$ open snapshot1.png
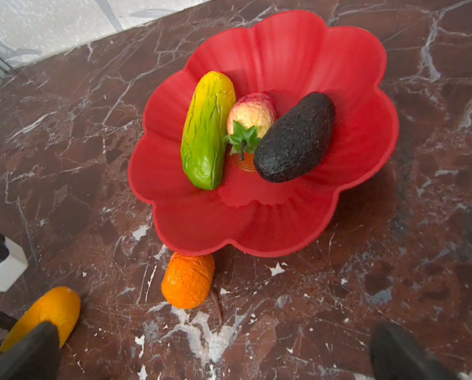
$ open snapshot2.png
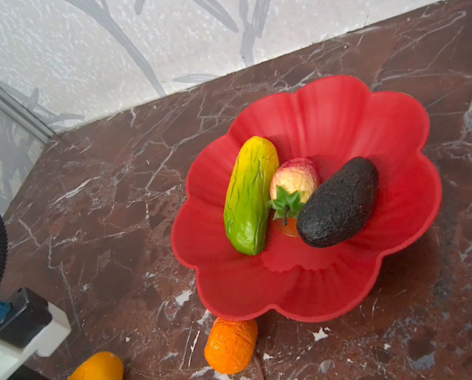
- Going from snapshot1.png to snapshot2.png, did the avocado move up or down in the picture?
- Down
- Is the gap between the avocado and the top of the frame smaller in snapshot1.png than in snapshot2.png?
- Yes
